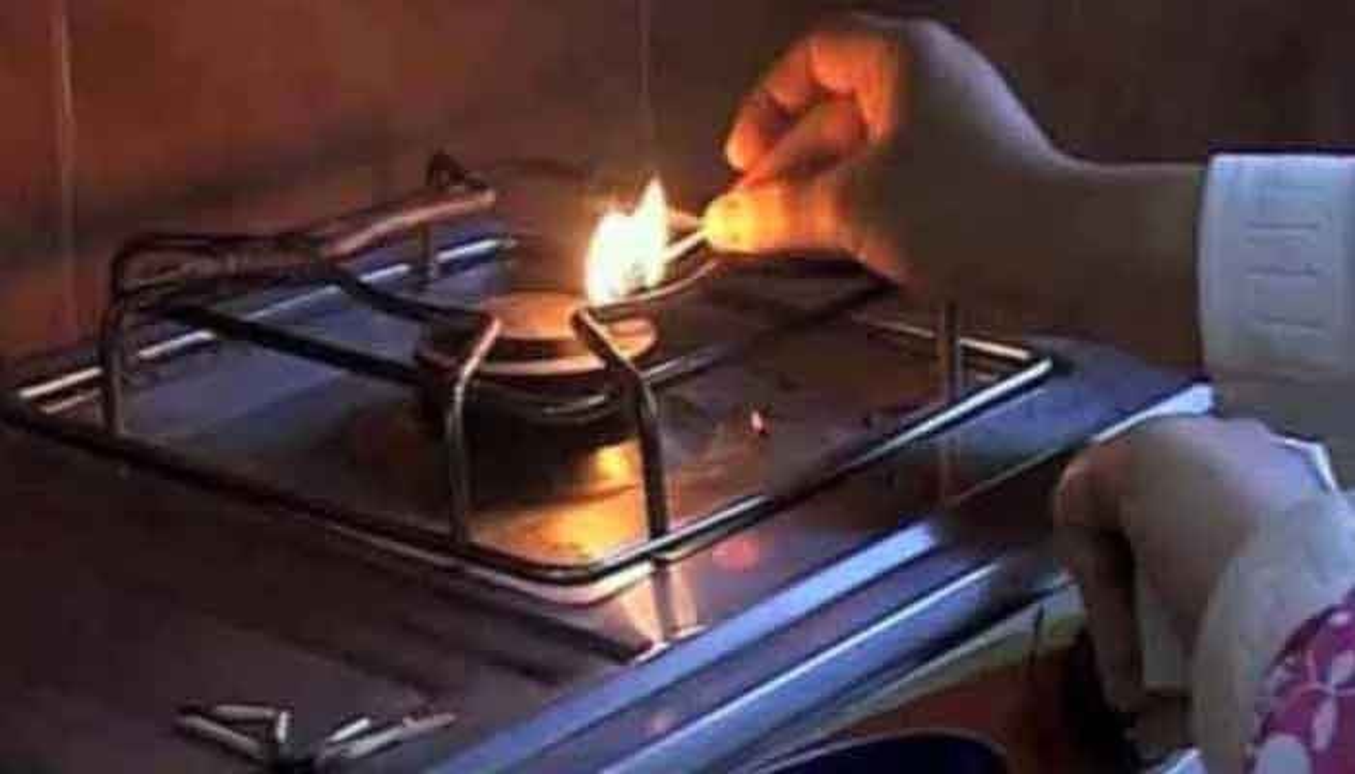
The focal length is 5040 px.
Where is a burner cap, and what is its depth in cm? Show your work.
Position in the image: (542, 337)
Edge pixels: (424, 341), (657, 337)
Size in the image = √((657 − 424)² + (341 − 337)²) = 233 px
Actual size ≈ 7.1 cm
Depth = focal length × actual size ÷ size in the image = 5040 × 7.1 ÷ 233 = 153.6 cm
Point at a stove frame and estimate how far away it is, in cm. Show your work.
Position in the image: (463, 386)
Edge pixels: (107, 324), (1028, 386)
Size in the image = √((1028 − 107)² + (386 − 324)²) = 923 px
Actual size ≈ 28.4 cm
Depth = focal length × actual size ÷ size in the image = 5040 × 28.4 ÷ 923 = 155.1 cm
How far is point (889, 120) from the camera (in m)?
1.553
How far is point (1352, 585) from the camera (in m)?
1.283
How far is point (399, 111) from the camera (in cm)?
174.3
